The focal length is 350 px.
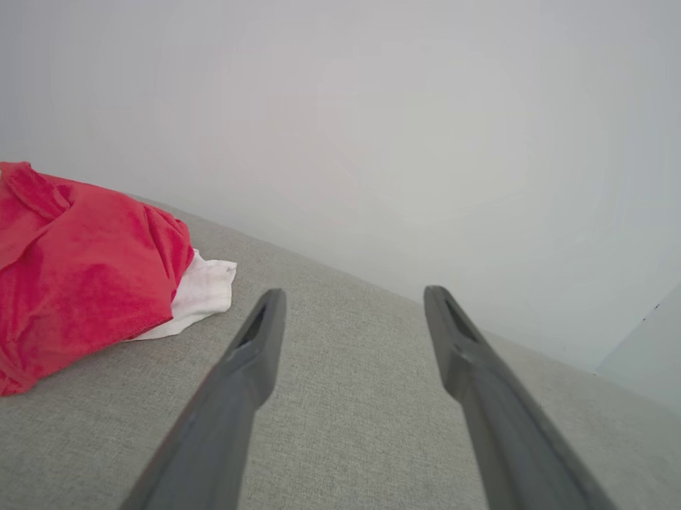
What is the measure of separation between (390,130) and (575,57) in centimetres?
29.6

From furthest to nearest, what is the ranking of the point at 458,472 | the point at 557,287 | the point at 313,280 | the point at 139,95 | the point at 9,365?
the point at 557,287
the point at 139,95
the point at 313,280
the point at 458,472
the point at 9,365

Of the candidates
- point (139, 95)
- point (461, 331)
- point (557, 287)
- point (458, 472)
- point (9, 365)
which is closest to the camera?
point (461, 331)

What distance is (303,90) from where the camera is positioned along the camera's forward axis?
0.503m

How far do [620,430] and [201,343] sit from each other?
41.6 cm

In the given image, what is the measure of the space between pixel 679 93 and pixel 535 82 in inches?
10.05

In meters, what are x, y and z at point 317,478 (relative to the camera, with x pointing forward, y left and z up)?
(0.217, 0.014, -0.139)

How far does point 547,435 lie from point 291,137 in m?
0.537

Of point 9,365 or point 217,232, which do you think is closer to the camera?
point 9,365

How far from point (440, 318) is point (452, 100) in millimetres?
515

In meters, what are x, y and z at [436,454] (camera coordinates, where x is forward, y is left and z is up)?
(0.251, -0.070, -0.146)

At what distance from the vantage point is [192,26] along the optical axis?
1.518ft

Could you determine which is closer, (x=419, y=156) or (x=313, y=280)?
(x=313, y=280)

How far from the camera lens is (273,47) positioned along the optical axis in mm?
476

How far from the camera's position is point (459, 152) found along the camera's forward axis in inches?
21.65

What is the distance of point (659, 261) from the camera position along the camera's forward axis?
0.663 metres

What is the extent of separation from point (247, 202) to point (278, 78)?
0.665 ft

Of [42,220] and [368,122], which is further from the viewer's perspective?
[368,122]

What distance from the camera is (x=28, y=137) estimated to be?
1.759ft

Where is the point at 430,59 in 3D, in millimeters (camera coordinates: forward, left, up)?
(484, -130, 282)

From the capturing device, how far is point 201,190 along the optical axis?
578 mm

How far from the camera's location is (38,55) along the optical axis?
1.574 ft

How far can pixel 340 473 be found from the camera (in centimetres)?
22.3
